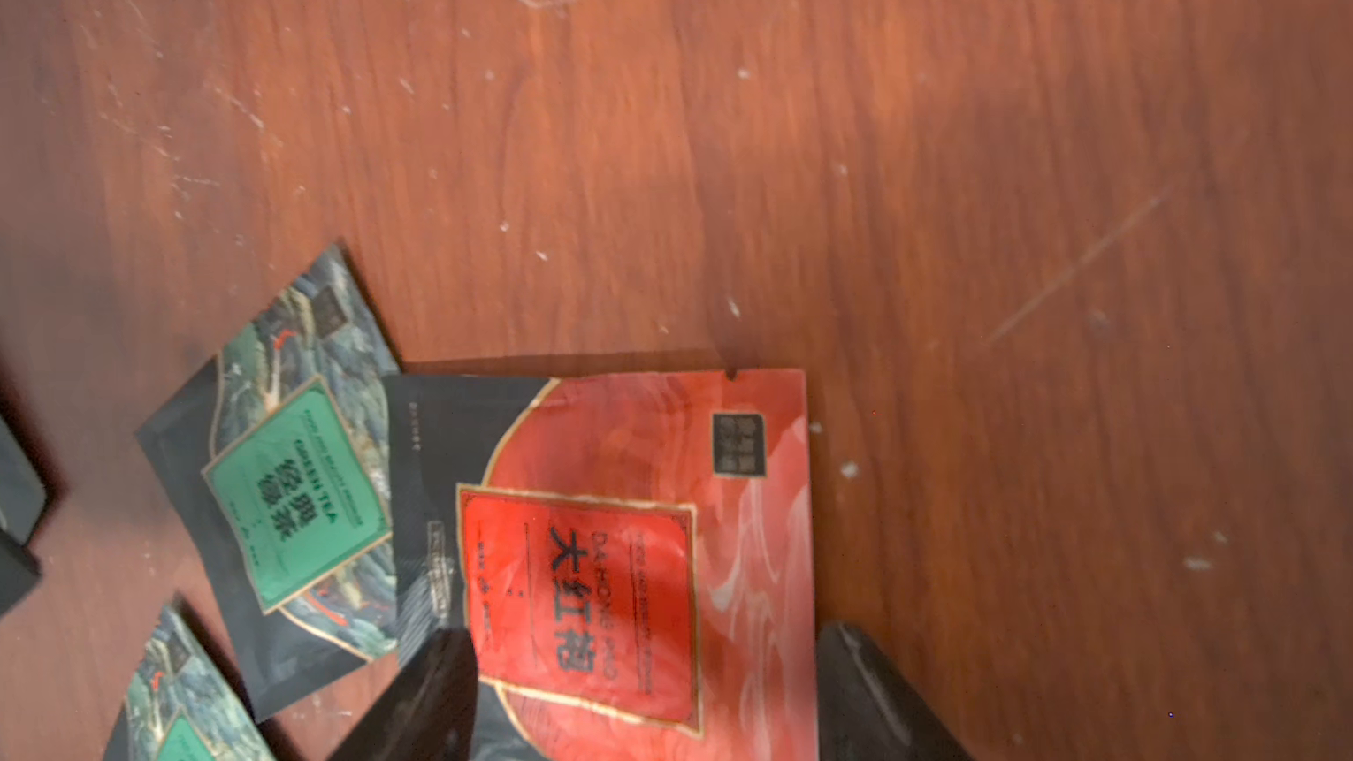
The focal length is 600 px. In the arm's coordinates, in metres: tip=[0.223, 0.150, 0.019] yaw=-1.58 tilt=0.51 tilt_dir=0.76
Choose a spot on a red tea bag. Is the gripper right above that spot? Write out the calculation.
Red tea bag: at (657, 466)
Spot straight below the gripper: (673, 629)
Offset right in the picture ~ -0.003 m
Offset up in the picture ~ 0.027 m
Picture right, in the arm's axes = (cos(yaw), sin(yaw)) = (cos(-1.58), sin(-1.58)) = (-0.009, -1.000)
Picture up, in the arm's axes = (-sin(yaw), cos(yaw)) = (1.000, -0.009)
Move = offset right * picture right + offset up * picture up = -0.003 * (-0.009, -1.000) + 0.027 * (1.000, -0.009) = (0.027, 0.003) m
Goal = tip + move = (0.223, 0.150) + (0.027, 0.003) = (0.250, 0.153) m
Distance to move = sqrt(0.027**2 + 0.003**2) = 0.027 m
Lined up (within 0.02 m)? 0.027 >= 0.02, so no
